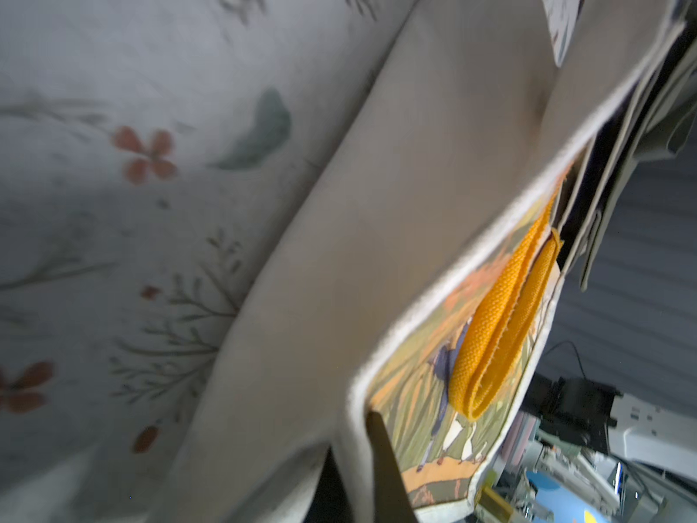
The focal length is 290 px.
When the spot at 449,411 and the spot at 449,322 are compared by camera distance, the farther is the spot at 449,411.
The camera is separated from the spot at 126,191 by 67 mm.
Depth-wise, the spot at 586,440 exceeds the spot at 461,394 by 178 mm.
The distance from the camera to the spot at 53,276 comes out to 63 mm.
Relative to the camera, the spot at 265,219 sits at a depth of 93 mm.
The vector from the spot at 586,440 to the spot at 449,411 has a length of 310 mm.
